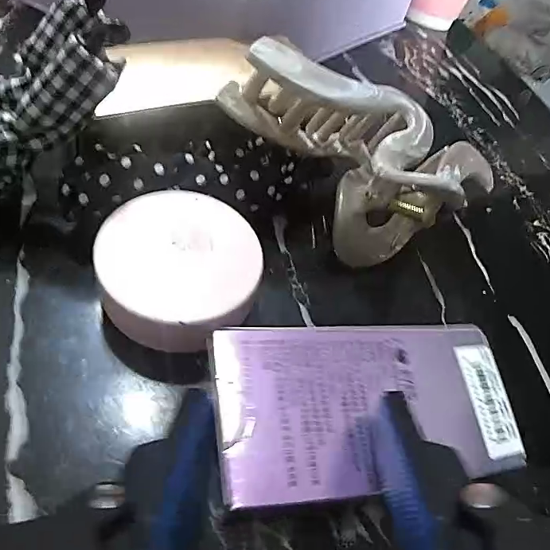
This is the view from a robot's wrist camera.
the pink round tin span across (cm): 4.8
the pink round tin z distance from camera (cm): 13.2
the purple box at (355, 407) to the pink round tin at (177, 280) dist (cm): 5.9
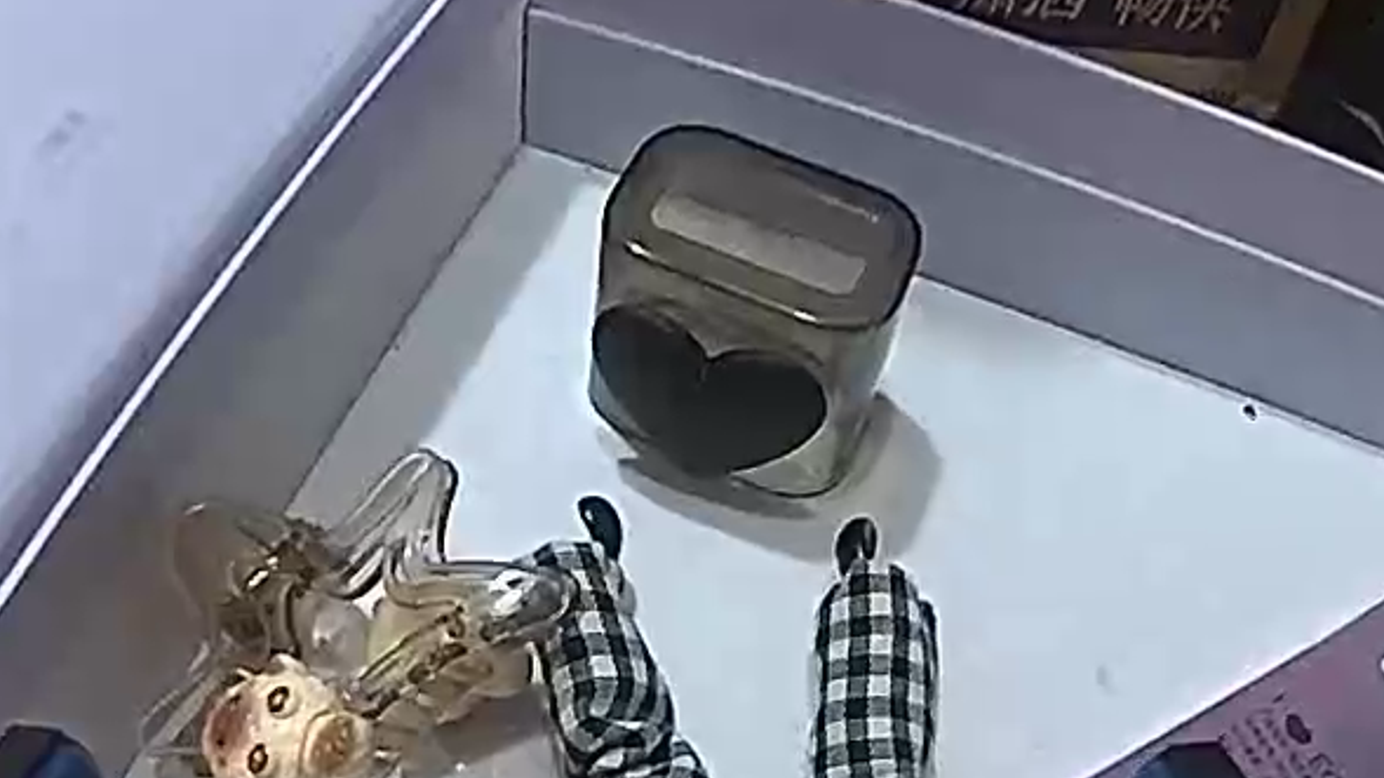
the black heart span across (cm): 4.2
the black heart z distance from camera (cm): 20.0
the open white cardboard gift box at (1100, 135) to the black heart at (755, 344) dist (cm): 6.9
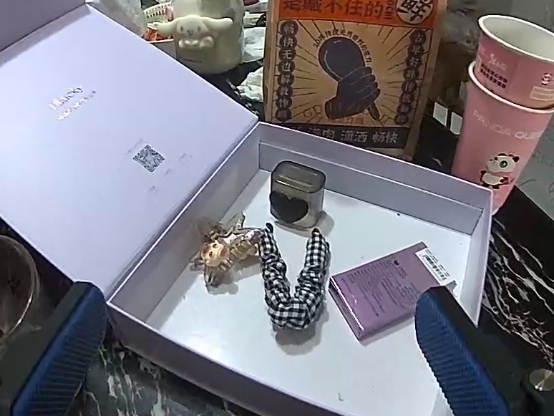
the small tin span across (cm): 4.4
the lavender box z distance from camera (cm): 35.3
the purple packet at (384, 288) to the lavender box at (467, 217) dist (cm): 11.1
